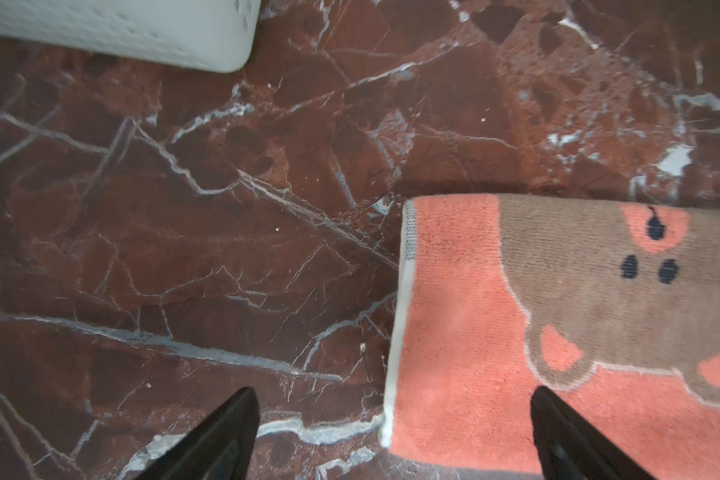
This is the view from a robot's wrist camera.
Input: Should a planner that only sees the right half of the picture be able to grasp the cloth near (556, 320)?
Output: Yes
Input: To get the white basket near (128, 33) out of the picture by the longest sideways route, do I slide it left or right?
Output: Right
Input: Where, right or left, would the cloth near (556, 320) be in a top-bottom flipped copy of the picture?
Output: Right
